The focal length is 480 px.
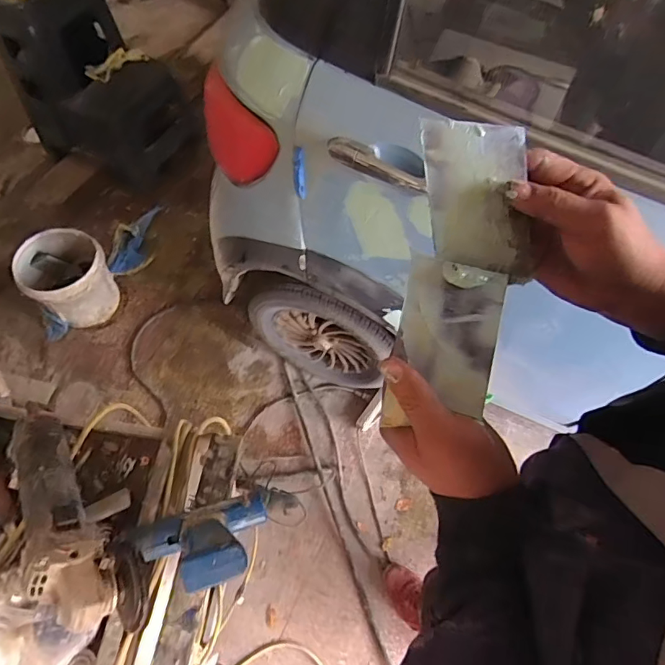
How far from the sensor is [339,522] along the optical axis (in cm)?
141.6

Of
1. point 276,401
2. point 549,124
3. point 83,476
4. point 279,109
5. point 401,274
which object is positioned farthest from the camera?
point 276,401

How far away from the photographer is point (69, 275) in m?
1.683

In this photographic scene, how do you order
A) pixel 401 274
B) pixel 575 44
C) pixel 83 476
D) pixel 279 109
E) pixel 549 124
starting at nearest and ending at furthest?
1. pixel 83 476
2. pixel 549 124
3. pixel 279 109
4. pixel 401 274
5. pixel 575 44

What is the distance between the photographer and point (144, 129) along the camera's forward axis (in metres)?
1.926

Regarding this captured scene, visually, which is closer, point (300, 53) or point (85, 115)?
point (300, 53)

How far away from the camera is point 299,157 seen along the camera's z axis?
2.849 feet

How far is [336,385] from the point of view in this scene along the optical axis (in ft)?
5.342

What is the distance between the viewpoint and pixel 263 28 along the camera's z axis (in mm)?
841

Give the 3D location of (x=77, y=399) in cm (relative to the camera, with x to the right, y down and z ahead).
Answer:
(-81.2, 21.4, 152.9)

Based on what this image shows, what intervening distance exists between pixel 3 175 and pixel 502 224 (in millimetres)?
2315

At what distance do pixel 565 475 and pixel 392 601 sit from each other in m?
1.146

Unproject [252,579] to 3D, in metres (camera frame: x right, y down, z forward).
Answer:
(-0.231, 0.718, 1.396)

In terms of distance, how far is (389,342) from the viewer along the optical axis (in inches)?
50.15

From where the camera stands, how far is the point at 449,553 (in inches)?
13.33

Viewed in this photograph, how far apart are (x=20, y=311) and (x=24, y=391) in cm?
49.2

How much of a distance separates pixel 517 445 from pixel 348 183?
42.57 inches

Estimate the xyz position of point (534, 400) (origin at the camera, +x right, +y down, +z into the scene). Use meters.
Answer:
(0.516, 0.174, 1.230)

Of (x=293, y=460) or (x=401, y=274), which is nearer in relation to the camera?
(x=401, y=274)

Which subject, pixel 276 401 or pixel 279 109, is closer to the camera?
pixel 279 109

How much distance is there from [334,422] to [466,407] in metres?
1.242

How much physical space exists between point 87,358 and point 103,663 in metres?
1.360

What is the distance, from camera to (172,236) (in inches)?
75.25
